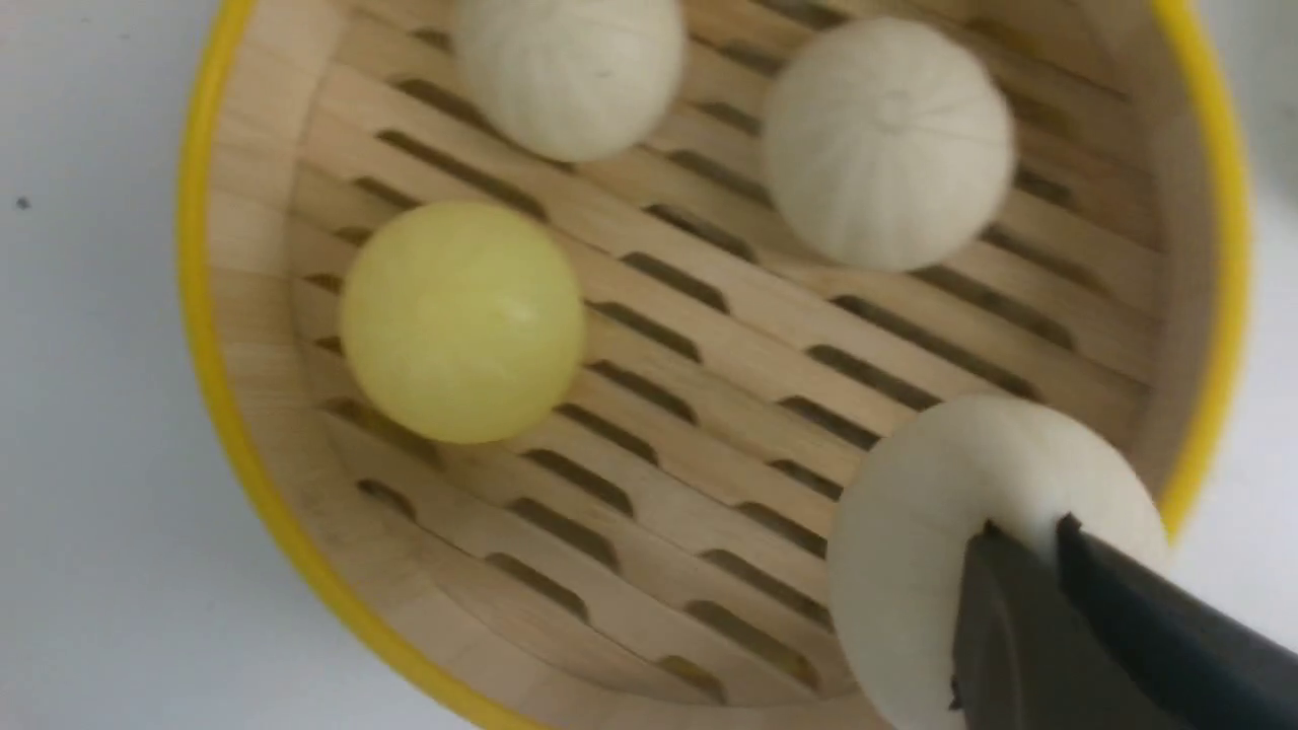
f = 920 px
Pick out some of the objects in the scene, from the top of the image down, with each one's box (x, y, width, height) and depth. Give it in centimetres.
- bamboo steamer basket: [179, 0, 1067, 730]; 22.6 cm
- yellow dumpling: [341, 202, 244, 241]; 20.5 cm

